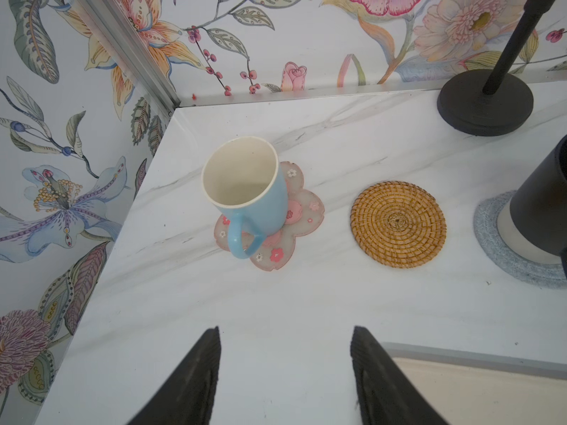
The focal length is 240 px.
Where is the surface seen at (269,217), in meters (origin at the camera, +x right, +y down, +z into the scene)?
(-0.015, 0.005, 0.263)

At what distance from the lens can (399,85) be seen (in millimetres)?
416

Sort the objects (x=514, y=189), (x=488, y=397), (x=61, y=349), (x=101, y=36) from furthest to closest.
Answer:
(x=101, y=36)
(x=61, y=349)
(x=514, y=189)
(x=488, y=397)

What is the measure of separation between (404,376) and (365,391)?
2.1 cm

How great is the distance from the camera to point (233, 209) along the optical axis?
0.224m

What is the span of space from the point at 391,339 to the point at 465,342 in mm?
67

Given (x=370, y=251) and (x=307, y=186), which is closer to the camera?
(x=370, y=251)

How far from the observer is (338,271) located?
11.21 inches

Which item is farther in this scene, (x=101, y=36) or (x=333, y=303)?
(x=101, y=36)

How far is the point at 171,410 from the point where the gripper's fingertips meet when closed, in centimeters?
4.5

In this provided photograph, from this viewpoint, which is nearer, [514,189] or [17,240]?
[514,189]

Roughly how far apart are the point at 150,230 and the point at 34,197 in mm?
144

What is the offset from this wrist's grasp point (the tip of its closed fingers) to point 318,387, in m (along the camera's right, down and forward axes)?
(0.035, 0.114, 0.146)

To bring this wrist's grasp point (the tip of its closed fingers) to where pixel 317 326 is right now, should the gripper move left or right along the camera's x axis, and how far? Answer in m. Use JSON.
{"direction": "right", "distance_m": 0.037}

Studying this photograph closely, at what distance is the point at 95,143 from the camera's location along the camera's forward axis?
0.393 meters

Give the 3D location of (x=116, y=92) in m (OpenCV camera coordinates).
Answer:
(-0.294, -0.199, 0.419)

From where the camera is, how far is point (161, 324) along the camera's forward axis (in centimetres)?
30.2

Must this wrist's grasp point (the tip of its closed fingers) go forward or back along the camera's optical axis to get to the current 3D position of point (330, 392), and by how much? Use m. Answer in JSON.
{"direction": "forward", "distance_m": 0.143}

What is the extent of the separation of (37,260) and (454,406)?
50.8 centimetres

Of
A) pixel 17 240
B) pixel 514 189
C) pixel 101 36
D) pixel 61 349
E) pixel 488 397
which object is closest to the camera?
pixel 488 397

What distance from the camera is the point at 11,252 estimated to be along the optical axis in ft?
0.996

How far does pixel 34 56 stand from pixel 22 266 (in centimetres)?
25.7

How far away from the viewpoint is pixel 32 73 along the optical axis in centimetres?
30.9

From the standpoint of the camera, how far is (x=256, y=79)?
0.460 metres

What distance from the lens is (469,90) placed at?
331mm

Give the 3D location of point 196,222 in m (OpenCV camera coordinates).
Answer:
(-0.129, 0.013, 0.356)

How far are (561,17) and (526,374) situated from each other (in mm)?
420
